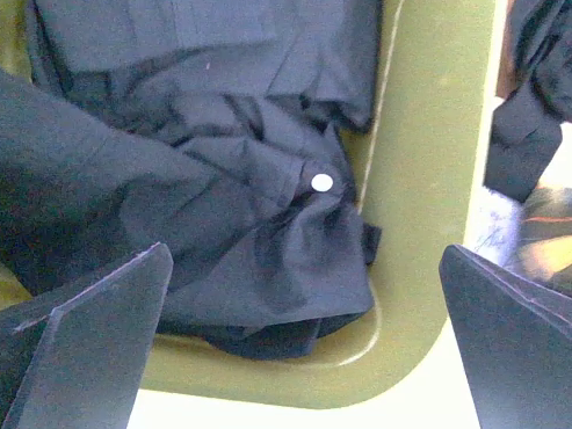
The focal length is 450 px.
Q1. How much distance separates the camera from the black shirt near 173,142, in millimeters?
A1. approximately 256 mm

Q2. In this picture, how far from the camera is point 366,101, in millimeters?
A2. approximately 313 mm

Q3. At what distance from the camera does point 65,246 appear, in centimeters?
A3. approximately 25.5 cm

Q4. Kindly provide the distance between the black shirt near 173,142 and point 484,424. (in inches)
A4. approximately 8.1 in

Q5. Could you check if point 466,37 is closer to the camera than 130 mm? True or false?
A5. false

